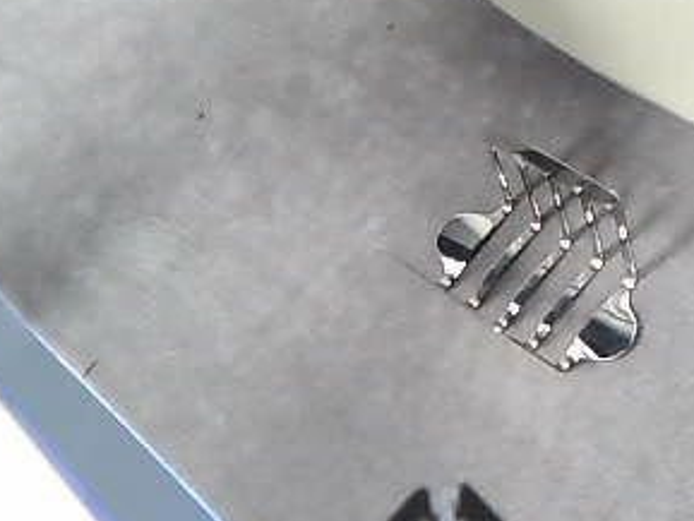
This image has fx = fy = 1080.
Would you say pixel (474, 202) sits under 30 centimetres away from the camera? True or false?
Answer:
false
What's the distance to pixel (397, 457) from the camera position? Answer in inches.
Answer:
approximately 19.1 inches
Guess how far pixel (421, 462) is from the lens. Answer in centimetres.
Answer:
approximately 47.9 centimetres
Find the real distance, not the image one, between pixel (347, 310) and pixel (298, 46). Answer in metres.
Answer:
approximately 0.173 metres
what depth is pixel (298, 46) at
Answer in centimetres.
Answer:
approximately 62.0 centimetres
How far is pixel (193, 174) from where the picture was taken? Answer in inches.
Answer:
approximately 24.1 inches
